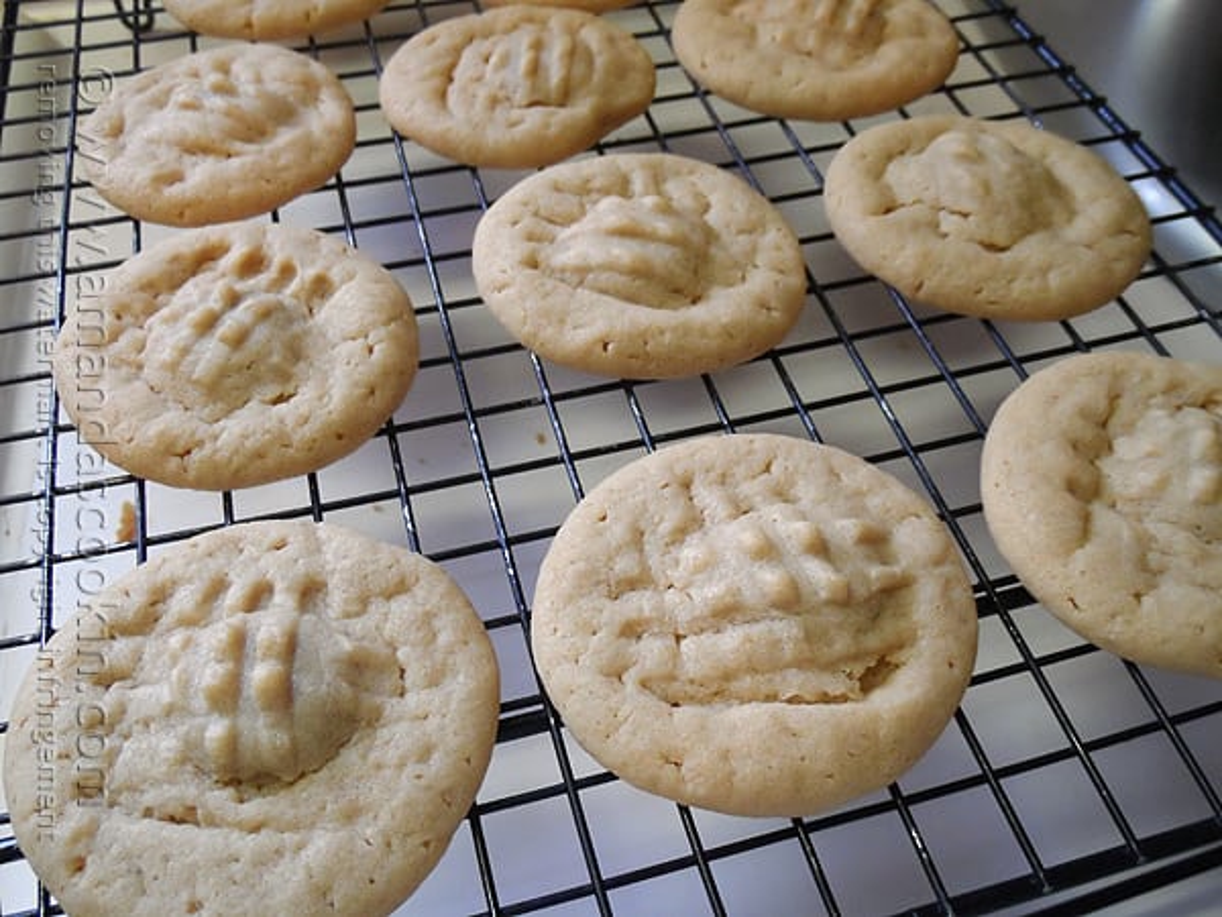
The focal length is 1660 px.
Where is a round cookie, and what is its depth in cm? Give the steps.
Location: (752, 626)
Edge pixels: (536, 610), (972, 642)
Span in the image = √((972 - 536)² + (642 - 610)²) = 437 px
True span ≈ 6.4 cm
Distance from the camera = focal length × true span / span in the image = 1660 × 6.4 / 437 = 24.3 cm
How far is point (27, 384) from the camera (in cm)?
29.8
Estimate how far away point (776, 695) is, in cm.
23.8
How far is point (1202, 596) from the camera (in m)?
0.247
